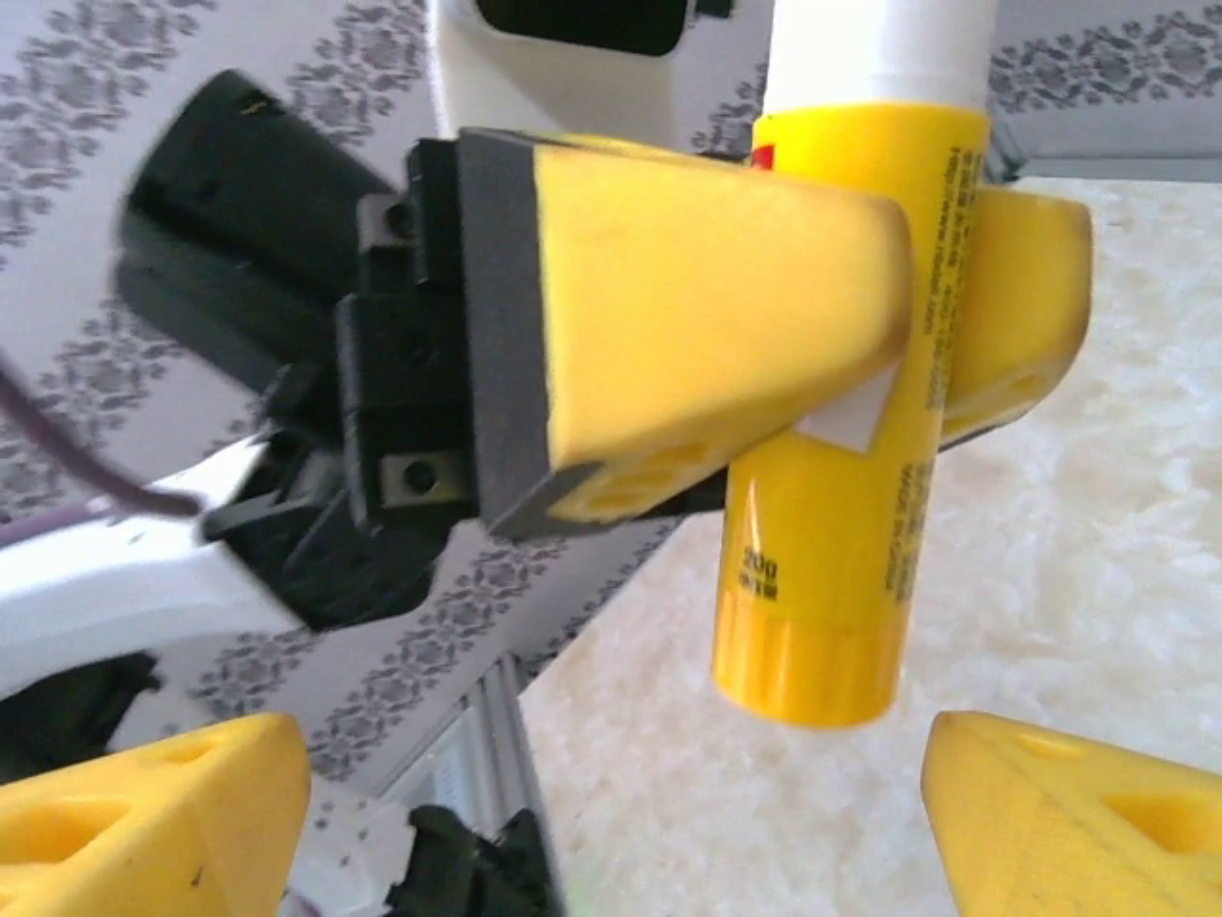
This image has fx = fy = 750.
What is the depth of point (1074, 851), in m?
0.066
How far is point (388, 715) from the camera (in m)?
0.827
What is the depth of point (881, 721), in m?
0.464
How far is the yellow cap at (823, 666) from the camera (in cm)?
9.3
